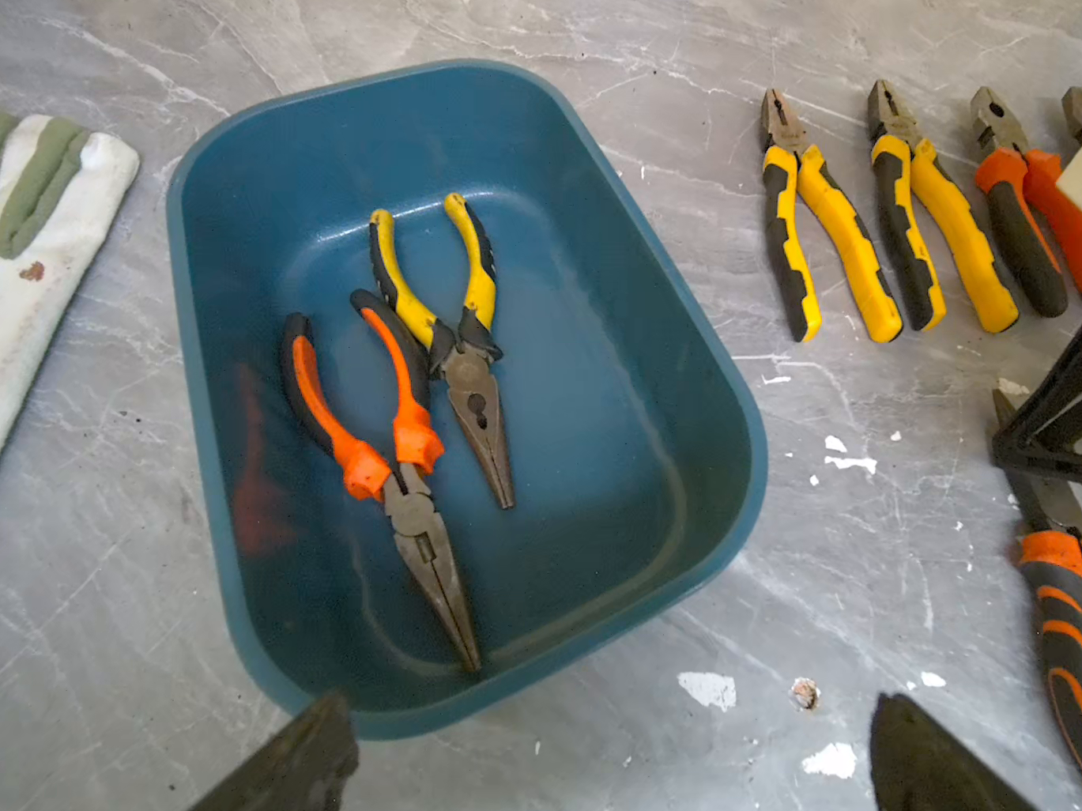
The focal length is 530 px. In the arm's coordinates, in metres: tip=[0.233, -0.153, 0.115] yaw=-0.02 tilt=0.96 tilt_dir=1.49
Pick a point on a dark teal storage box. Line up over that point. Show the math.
Dark teal storage box: pixel (737, 424)
Going straight down, the gripper lands at: (581, 723)
Offset right in the image ≈ 0.049 m
Offset up in the image ≈ 0.084 m
Image right, in the arm's axes = (cos(yaw), sin(yaw)) = (cos(-0.02), sin(-0.02)) = (1.000, -0.020)
Image up, in the arm's axes = (-sin(yaw), cos(yaw)) = (0.020, 1.000)
Move = offset right * image right + offset up * image up = 0.049 * (1.000, -0.020) + 0.084 * (0.020, 1.000) = (0.051, 0.083) m
New position = tip + move = (0.233, -0.153) + (0.051, 0.083) = (0.284, -0.070) m
Length of the move = sqrt(0.051^2 + 0.083^2) = 0.097 m
Lined up already (within 0.02 m)? 0.097 >= 0.02, so no
